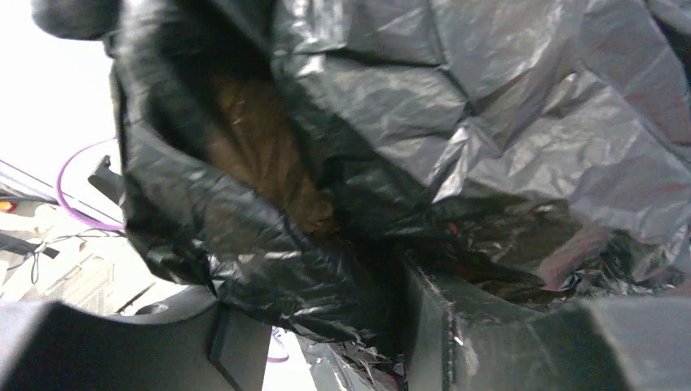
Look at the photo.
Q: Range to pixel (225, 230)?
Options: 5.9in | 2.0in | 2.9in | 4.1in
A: 2.9in
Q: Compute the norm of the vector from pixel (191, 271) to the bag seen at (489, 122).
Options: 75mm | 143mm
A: 75mm
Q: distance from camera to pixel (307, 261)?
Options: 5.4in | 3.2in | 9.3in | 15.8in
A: 3.2in
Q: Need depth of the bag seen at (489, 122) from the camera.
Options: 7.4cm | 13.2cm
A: 7.4cm
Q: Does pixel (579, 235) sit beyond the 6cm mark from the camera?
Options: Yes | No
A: Yes
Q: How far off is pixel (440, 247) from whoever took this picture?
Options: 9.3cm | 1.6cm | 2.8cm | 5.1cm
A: 9.3cm
